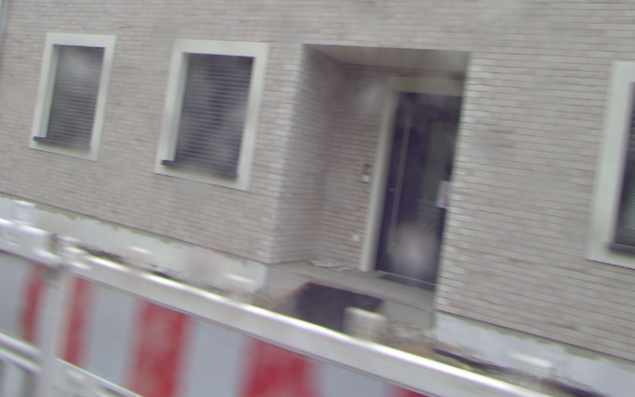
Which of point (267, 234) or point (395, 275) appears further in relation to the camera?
point (395, 275)

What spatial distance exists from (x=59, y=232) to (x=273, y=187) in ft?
11.7

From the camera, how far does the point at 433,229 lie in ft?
24.2

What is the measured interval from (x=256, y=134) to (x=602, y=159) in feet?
11.7

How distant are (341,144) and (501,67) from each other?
2494mm

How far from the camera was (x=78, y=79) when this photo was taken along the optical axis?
873 centimetres

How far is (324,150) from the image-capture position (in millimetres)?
7660

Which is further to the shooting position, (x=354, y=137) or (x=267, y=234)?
(x=354, y=137)

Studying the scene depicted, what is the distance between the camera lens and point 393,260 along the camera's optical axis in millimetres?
7573

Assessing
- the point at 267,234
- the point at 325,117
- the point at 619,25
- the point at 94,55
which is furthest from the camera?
the point at 94,55

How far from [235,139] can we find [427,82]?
2333mm

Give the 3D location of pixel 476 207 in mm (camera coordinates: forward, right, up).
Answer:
(5867, 1471, -73)

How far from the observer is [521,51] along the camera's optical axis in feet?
18.7

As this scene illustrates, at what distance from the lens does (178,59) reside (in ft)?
25.1

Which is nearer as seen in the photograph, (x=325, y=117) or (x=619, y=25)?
(x=619, y=25)

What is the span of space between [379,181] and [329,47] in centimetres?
168

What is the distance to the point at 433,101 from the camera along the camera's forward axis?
738cm

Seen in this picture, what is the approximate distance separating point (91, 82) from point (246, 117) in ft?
9.36

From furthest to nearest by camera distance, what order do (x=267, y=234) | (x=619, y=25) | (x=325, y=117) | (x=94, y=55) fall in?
1. (x=94, y=55)
2. (x=325, y=117)
3. (x=267, y=234)
4. (x=619, y=25)

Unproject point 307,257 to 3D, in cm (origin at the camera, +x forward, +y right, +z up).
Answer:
(767, -13, -68)

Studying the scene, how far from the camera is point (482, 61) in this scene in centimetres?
584

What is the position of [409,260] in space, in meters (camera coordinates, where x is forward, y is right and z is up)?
(7.45, 1.07, -0.70)

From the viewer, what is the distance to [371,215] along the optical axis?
7.52 m
